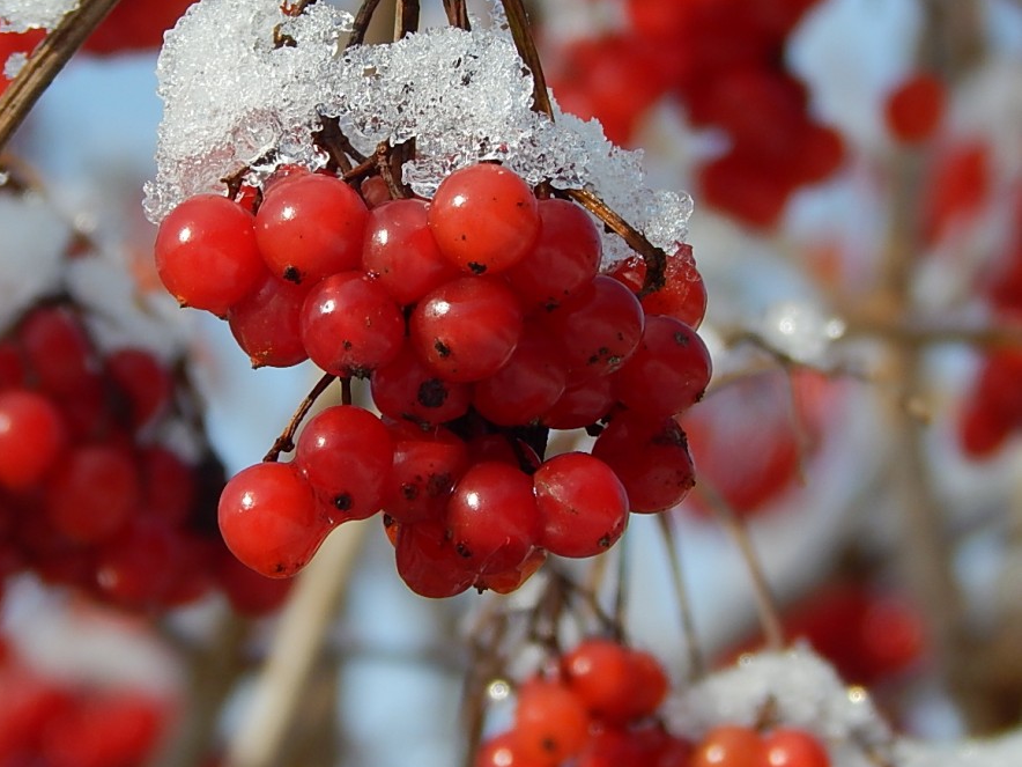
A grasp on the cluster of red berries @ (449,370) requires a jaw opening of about 4.5 cm.
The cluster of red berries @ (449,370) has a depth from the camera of 18.2 cm.
